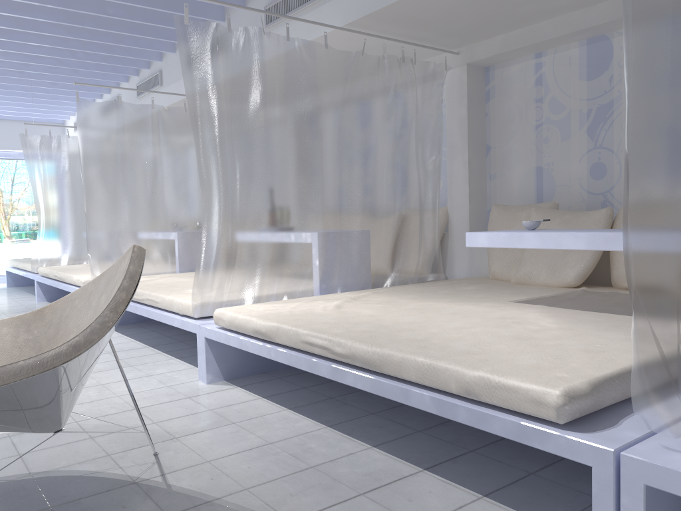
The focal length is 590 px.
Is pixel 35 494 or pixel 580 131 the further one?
pixel 580 131

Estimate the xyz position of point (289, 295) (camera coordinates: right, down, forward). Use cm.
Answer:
(-29, 23, 340)

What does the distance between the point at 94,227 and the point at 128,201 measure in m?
0.35

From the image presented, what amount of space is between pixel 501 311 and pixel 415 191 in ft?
5.17

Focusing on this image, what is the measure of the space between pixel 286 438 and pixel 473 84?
294 cm

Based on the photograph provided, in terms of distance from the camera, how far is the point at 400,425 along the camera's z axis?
235 cm

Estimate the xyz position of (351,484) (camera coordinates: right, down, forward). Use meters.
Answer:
(0.03, 0.71, 1.84)

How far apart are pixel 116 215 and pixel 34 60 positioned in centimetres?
217

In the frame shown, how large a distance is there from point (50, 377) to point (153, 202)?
3746 mm

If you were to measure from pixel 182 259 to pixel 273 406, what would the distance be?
2939 mm

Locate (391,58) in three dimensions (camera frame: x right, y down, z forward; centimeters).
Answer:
(32, -125, 376)

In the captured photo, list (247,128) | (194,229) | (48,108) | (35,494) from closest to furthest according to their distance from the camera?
(35,494)
(247,128)
(194,229)
(48,108)

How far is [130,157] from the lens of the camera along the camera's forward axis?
500 cm

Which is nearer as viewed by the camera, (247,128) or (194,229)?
(247,128)

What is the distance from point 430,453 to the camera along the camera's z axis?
2060mm

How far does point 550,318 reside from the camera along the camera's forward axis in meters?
2.31

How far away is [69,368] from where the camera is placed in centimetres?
160

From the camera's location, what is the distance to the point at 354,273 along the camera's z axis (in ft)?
12.1

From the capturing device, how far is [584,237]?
2.19 m

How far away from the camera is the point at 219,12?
4.77m

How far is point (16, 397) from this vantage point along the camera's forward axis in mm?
1530

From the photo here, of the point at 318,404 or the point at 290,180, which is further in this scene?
the point at 290,180

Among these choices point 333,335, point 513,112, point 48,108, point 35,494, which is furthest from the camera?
point 48,108
